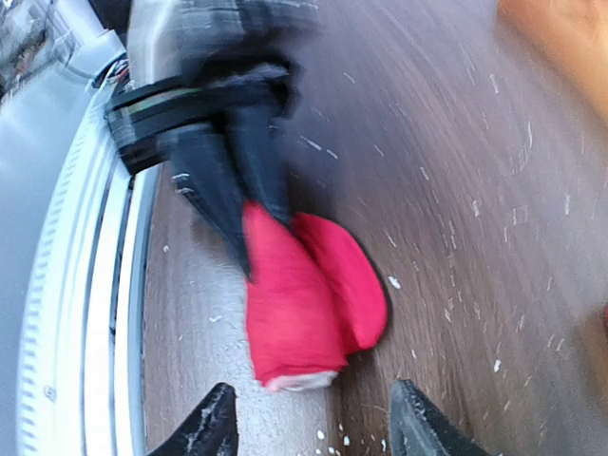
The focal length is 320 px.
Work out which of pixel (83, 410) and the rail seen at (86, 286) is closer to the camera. Pixel (83, 410).
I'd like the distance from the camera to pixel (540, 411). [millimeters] Estimated at 117 millimeters.
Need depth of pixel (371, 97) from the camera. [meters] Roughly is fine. Approximately 0.24 meters.
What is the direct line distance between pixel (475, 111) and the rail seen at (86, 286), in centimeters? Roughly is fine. About 32 centimeters, straight-line.
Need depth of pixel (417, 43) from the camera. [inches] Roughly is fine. Roughly 11 inches.
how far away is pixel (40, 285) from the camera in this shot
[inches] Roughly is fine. The camera is 8 inches from pixel (40, 285).
